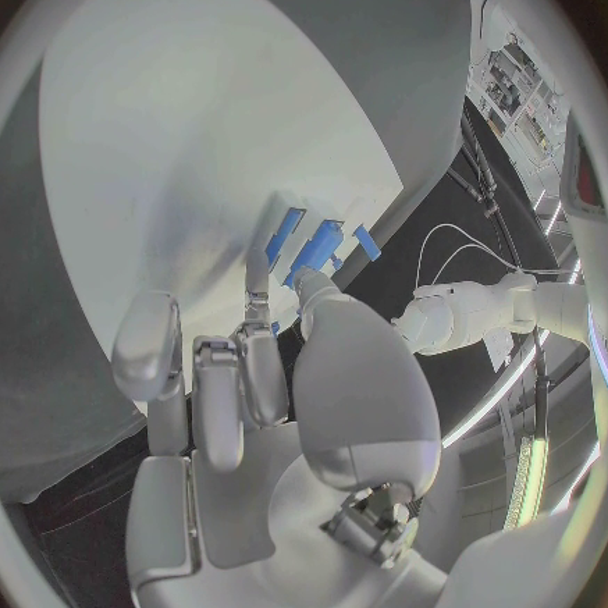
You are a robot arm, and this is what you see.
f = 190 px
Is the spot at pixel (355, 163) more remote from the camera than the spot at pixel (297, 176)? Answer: Yes
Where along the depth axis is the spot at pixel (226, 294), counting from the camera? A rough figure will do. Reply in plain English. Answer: As far as I can tell, the spot at pixel (226, 294) is 6 in from the camera.
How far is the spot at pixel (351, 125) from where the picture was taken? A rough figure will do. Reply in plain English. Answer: The distance from the camera to the spot at pixel (351, 125) comes out to 4 in.
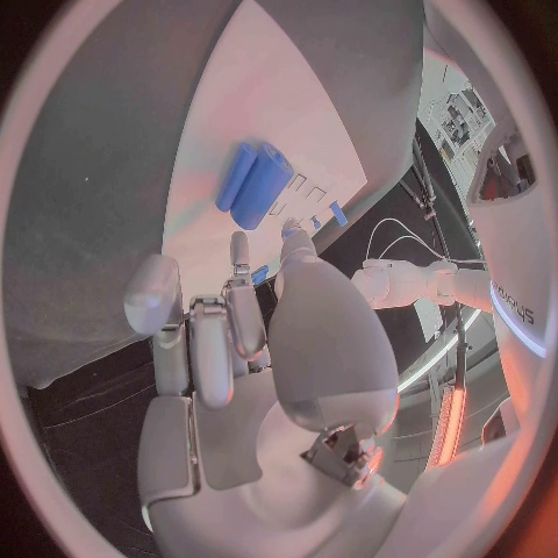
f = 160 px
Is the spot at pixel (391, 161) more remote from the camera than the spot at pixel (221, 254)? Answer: Yes
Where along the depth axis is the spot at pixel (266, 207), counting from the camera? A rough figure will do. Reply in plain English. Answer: As far as I can tell, the spot at pixel (266, 207) is 5 in from the camera.
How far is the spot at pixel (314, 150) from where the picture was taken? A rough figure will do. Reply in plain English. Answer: The distance from the camera to the spot at pixel (314, 150) comes out to 6 in.
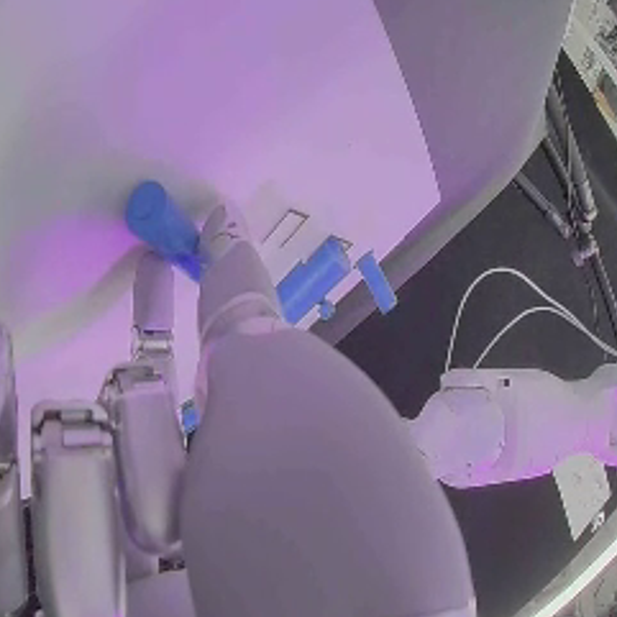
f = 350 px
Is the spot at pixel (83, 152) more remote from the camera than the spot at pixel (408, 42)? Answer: No
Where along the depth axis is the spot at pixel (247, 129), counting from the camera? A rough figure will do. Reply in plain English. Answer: As far as I can tell, the spot at pixel (247, 129) is 4 in from the camera.
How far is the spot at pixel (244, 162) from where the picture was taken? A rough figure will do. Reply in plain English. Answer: The distance from the camera to the spot at pixel (244, 162) comes out to 5 in.
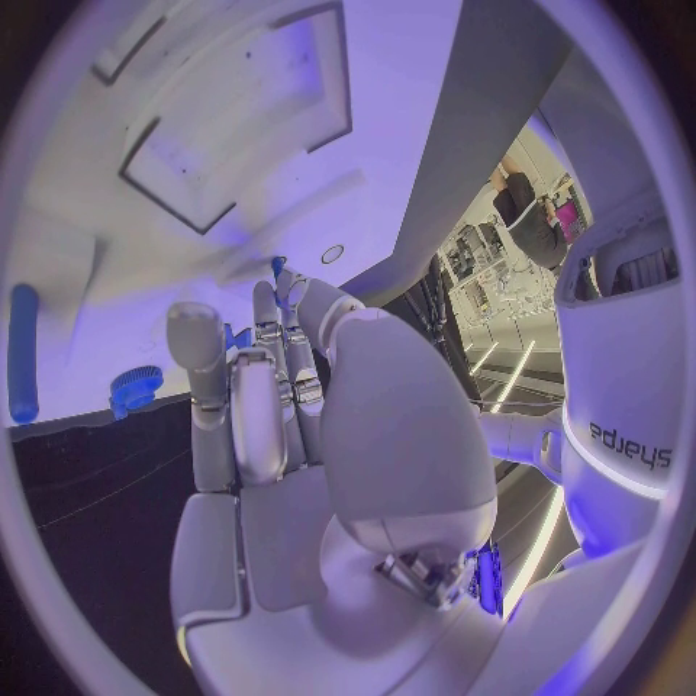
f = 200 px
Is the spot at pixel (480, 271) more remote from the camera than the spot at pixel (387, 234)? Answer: Yes
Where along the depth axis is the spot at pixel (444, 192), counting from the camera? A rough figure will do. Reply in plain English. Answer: As far as I can tell, the spot at pixel (444, 192) is 6 in from the camera.
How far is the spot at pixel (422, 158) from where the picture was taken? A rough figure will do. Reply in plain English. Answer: The distance from the camera to the spot at pixel (422, 158) comes out to 4 in.
